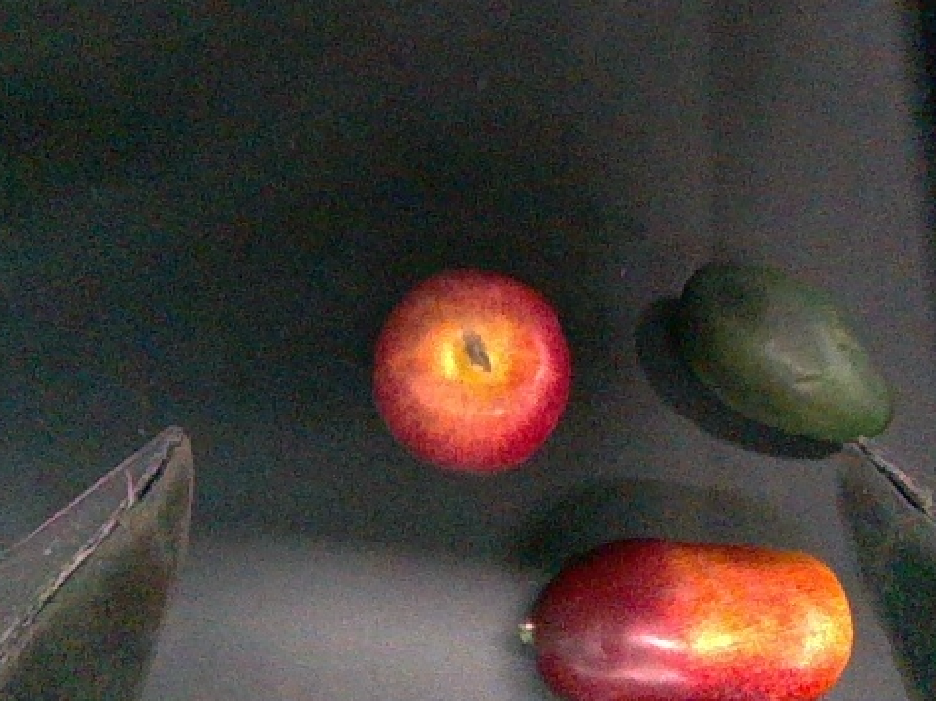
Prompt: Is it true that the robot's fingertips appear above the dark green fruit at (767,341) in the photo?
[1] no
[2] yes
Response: [1] no

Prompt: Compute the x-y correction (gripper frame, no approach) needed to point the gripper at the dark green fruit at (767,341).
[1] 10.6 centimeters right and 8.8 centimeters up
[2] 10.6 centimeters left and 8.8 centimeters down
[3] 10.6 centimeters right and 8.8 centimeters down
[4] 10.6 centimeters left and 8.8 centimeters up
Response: [3] 10.6 centimeters right and 8.8 centimeters down

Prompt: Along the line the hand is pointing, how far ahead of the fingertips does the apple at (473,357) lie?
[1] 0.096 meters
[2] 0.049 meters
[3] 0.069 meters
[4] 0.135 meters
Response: [4] 0.135 meters

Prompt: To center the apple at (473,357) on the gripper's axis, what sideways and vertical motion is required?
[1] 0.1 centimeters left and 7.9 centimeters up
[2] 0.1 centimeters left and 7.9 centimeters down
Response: [2] 0.1 centimeters left and 7.9 centimeters down

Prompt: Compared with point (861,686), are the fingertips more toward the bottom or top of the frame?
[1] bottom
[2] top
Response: [2] top

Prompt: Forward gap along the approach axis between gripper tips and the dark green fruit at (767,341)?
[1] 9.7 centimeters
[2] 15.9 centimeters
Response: [2] 15.9 centimeters

